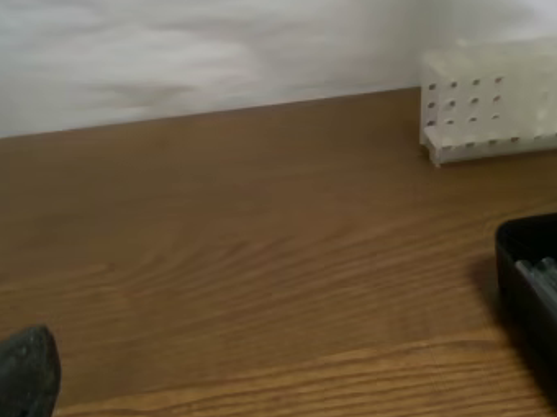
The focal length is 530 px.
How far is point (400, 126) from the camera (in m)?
0.567
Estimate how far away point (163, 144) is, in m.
0.561
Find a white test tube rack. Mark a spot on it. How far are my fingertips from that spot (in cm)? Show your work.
Where the fingertips would meet: at (315, 361), depth ≈ 9.7 cm
White test tube rack: at (523, 103), depth ≈ 47.9 cm
Forward = object depth - fingertip depth = 47.9 - 9.7 = 38.2 cm
Right of the fingertips ≈ 18.9 cm
Down from the fingertips ≈ -9.2 cm
Total distance = √(forward² + right² + down²) = √(38.2² + 18.9² + (-9.2)²) = 43.6 cm
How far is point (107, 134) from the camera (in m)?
0.593
